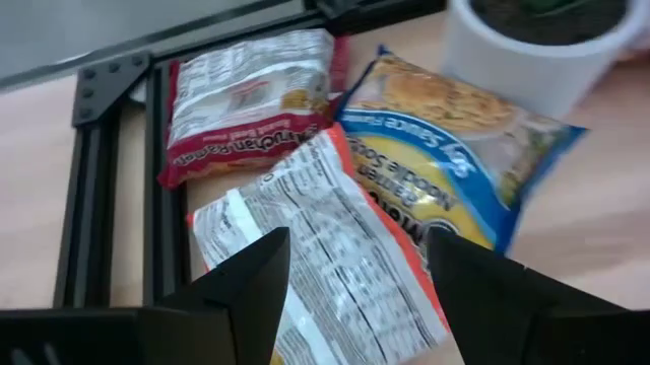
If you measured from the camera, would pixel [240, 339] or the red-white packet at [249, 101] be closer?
pixel [240, 339]
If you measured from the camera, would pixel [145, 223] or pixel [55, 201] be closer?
pixel [145, 223]
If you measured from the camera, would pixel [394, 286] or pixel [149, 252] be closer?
pixel [394, 286]
